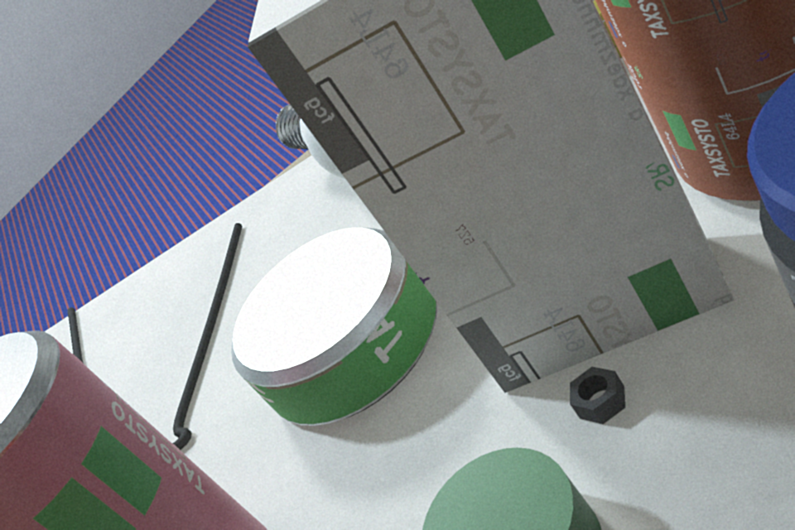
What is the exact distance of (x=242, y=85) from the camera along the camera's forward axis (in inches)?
113.57

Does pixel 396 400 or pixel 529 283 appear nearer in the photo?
pixel 529 283

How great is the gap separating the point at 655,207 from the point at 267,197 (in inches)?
12.10

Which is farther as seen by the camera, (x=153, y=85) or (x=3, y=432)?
(x=153, y=85)

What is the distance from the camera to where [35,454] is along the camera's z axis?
0.865ft

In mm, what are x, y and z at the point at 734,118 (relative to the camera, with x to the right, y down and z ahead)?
(111, -48, 314)

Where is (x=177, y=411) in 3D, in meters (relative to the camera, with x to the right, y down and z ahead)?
(-0.102, 0.067, 0.440)

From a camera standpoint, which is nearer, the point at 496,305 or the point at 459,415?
the point at 496,305

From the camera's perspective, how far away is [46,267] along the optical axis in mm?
2688

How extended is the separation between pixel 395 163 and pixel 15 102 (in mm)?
3238

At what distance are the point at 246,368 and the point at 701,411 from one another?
17.6cm

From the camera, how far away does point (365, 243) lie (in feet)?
1.301

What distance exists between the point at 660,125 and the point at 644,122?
0.076 metres

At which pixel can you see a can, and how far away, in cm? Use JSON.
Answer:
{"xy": [334, 327], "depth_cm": 36.6}

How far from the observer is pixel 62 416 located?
271 millimetres

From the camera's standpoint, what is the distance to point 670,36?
30.1 centimetres

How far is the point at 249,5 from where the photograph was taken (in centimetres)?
342.2

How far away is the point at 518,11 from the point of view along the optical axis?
25.3cm
